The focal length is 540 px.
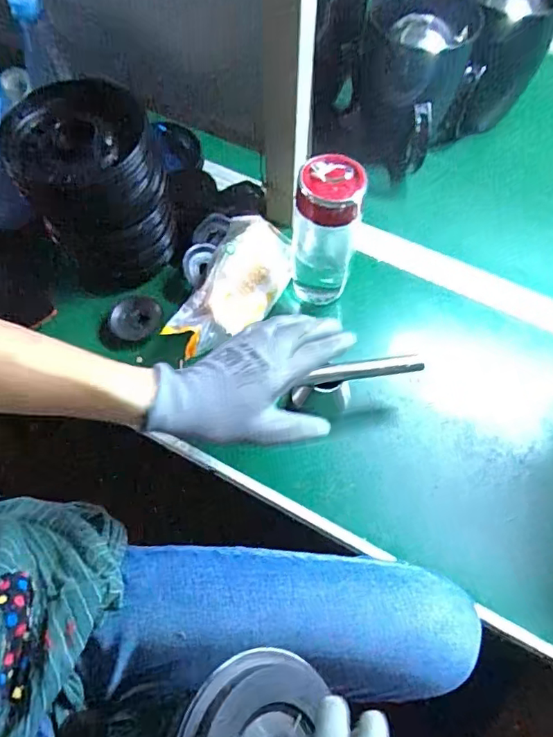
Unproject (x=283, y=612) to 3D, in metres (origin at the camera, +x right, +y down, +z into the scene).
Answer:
(0.006, 0.186, 0.411)

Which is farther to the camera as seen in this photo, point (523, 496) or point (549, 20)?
point (549, 20)

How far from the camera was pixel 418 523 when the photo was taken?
538 millimetres

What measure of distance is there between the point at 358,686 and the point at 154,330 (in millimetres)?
405

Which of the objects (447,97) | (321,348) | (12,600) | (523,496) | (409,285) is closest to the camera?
(12,600)

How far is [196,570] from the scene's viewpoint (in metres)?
0.449

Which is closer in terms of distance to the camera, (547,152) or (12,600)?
(12,600)

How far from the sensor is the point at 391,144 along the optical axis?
2.471 ft

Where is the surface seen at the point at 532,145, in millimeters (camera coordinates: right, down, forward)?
(370, -323, 780)

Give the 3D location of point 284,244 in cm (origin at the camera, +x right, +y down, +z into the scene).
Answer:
(1.0, -15.8, 68.7)

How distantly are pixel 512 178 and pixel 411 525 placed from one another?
51.5cm

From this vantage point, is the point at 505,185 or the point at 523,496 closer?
the point at 523,496

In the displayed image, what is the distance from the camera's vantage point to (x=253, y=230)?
0.634m

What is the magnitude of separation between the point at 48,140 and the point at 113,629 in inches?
18.26

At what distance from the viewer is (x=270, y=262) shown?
64.2 cm

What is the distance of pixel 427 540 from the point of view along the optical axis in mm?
530

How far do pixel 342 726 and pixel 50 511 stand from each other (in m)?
0.326

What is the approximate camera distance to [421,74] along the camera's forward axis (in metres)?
0.695

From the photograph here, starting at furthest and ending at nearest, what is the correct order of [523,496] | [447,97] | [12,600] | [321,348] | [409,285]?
1. [447,97]
2. [409,285]
3. [523,496]
4. [321,348]
5. [12,600]

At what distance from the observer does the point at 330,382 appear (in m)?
0.544

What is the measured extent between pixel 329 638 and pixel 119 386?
9.61 inches

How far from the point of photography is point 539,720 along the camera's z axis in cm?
60.4

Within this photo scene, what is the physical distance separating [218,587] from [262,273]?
351 mm
